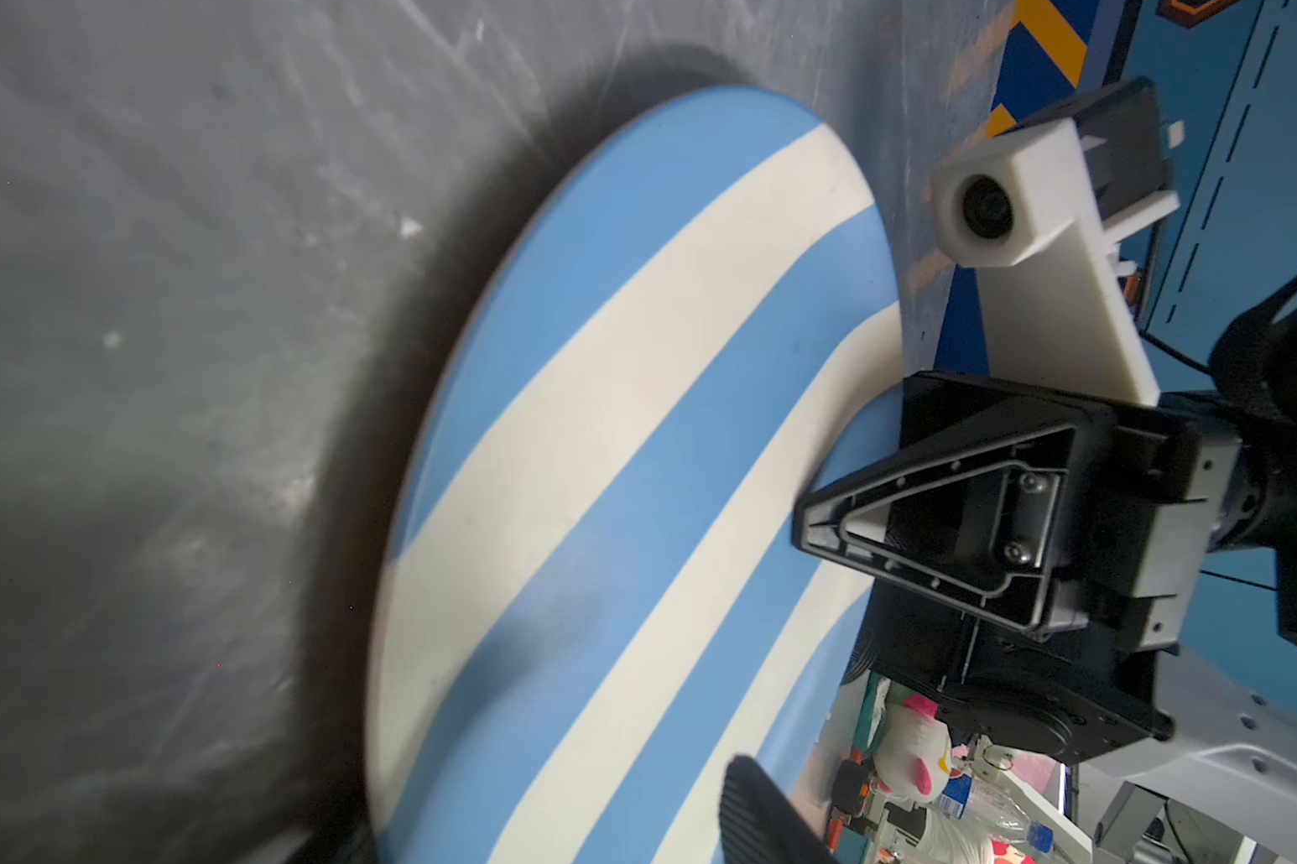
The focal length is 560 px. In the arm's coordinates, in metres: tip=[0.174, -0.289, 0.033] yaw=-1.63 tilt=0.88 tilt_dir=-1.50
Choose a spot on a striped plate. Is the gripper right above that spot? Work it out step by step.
Striped plate: at (610, 637)
Going straight down, the gripper lands at: (502, 752)
Gap right in the image ~ 0.031 m
Gap up in the image ~ 0.007 m
Image right, in the arm's axes = (cos(yaw), sin(yaw)) = (cos(-1.63), sin(-1.63)) = (-0.059, -0.998)
Image up, in the arm's axes = (-sin(yaw), cos(yaw)) = (0.998, -0.059)
Move = gap right * image right + gap up * image up = 0.031 * (-0.059, -0.998) + 0.007 * (0.998, -0.059) = (0.005, -0.031) m
Goal = tip + move = (0.174, -0.289) + (0.005, -0.031) = (0.179, -0.320) m
Distance to move = sqrt(0.005**2 + (-0.031)**2) = 0.031 m
Lined up (within 0.02 m)? 0.031 >= 0.02, so no
